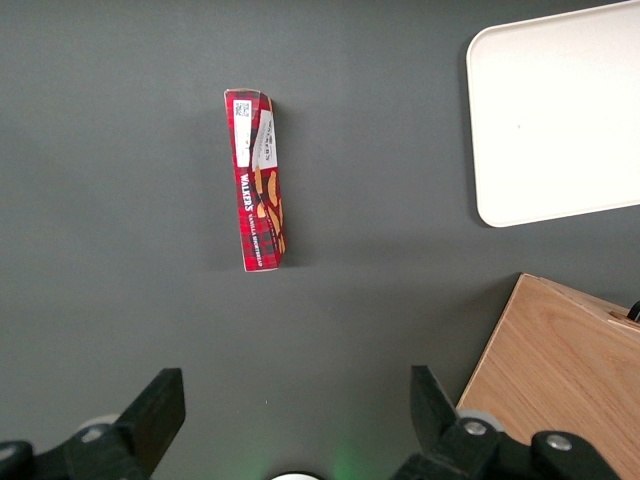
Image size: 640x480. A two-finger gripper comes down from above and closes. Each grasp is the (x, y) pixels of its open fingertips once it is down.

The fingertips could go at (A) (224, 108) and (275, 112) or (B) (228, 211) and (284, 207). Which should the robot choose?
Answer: B

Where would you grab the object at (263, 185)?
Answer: [[223, 209], [288, 204]]

